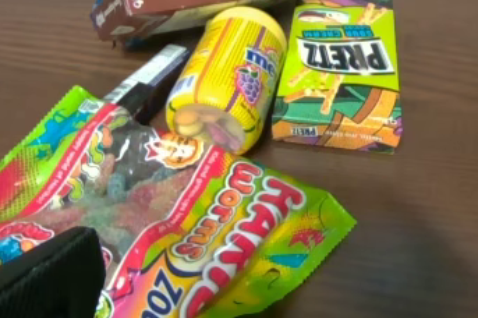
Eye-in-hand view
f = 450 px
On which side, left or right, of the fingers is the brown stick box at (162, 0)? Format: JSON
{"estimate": "left"}
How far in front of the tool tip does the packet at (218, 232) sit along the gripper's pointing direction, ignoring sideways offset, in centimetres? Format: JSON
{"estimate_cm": 9.2}
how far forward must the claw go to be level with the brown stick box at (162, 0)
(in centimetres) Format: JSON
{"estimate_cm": 18.9}
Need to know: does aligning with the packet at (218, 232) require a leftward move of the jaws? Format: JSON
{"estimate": true}
